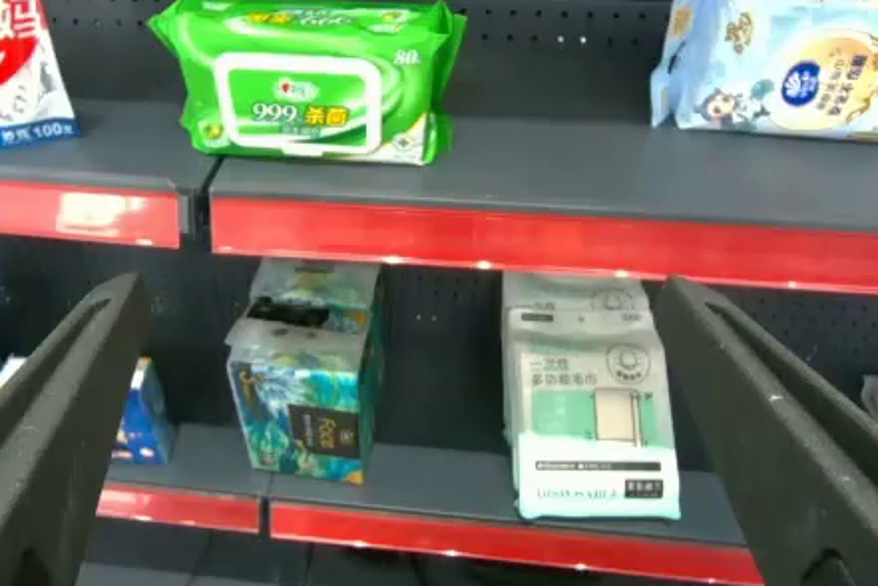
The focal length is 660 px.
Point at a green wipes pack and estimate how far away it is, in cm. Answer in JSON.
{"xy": [315, 74], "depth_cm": 43.0}
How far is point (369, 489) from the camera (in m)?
0.754
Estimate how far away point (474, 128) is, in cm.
52.3
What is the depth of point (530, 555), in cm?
71.6
